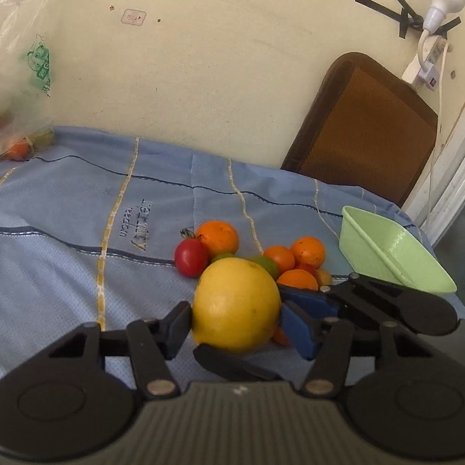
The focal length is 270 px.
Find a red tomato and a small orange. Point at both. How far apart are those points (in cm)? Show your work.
Red tomato: pixel (190, 255), depth: about 20.5 cm
Small orange: pixel (308, 251), depth: about 26.5 cm
Offset across the image: about 10.7 cm
Depth offset = 26.5 - 20.5 = 6.0 cm
Distance = sqrt(offset across the image^2 + depth offset^2) = sqrt(10.7^2 + 6.0^2) = 12.3 cm
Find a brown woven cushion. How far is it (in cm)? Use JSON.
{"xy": [366, 132], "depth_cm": 44.1}
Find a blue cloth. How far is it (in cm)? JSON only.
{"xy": [22, 260], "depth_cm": 15.5}
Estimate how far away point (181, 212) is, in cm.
28.6
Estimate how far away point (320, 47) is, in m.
0.340
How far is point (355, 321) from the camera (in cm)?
14.4
